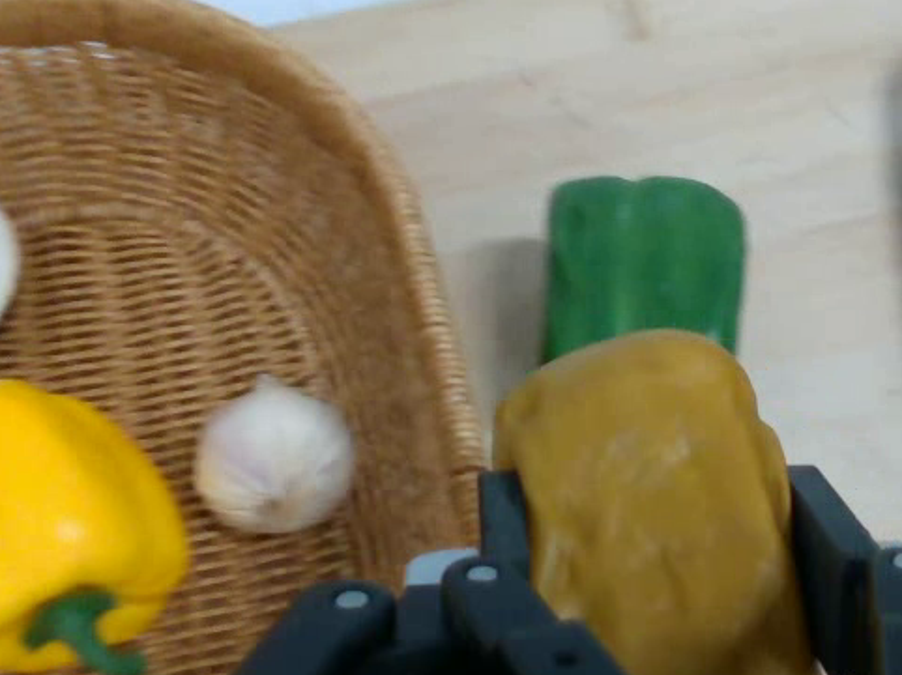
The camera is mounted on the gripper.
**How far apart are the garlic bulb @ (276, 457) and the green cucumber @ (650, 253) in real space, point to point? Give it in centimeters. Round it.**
13

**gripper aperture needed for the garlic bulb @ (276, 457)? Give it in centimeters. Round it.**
5

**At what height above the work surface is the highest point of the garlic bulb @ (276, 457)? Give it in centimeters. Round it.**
5

